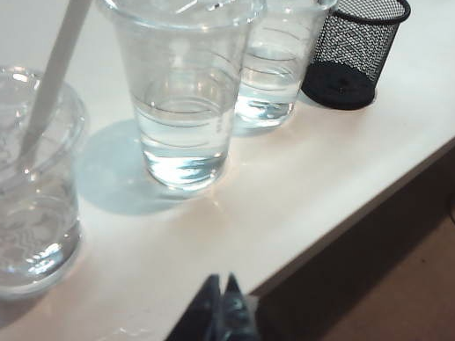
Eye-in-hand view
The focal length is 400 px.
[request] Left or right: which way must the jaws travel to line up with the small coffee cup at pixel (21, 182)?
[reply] left
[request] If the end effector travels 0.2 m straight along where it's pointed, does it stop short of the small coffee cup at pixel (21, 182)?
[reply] no
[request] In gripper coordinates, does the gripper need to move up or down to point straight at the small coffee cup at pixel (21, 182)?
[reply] down
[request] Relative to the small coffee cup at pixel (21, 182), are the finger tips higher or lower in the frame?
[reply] lower
